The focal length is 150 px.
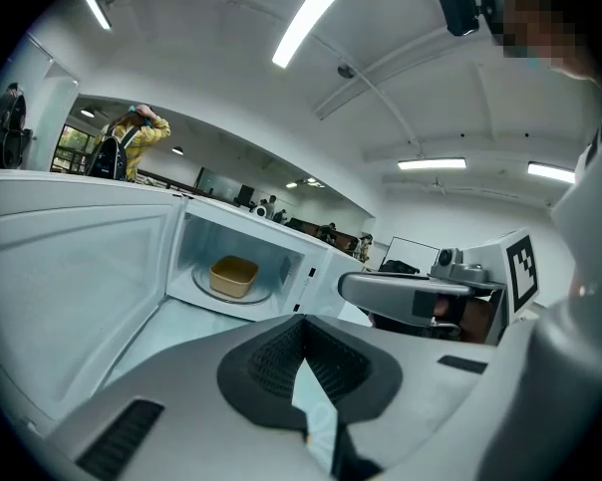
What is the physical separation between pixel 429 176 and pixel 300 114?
3.01 meters

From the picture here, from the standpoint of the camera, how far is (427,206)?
2.91m

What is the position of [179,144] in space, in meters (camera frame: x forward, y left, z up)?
(3.518, 3.807, 3.000)

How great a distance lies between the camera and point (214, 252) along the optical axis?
0.53 meters

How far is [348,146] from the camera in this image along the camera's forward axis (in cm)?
307.2

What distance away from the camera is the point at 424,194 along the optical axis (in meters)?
3.01

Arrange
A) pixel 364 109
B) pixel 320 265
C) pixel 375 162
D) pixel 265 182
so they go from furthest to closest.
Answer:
pixel 265 182 → pixel 375 162 → pixel 364 109 → pixel 320 265

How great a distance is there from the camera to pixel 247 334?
0.237 ft

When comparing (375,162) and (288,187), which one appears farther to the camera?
(288,187)

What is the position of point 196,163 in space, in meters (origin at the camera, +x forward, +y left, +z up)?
(4.042, 3.389, 2.494)

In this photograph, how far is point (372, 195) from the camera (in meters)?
3.73

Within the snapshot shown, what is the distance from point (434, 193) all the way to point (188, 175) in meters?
7.05

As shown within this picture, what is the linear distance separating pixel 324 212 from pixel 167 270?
4.85 meters

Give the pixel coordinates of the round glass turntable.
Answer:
[201, 283]

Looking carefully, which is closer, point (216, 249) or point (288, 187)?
point (216, 249)

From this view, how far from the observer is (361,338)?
0.07 metres

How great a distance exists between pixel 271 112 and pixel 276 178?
8.726 ft

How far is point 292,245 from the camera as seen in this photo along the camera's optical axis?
329 millimetres
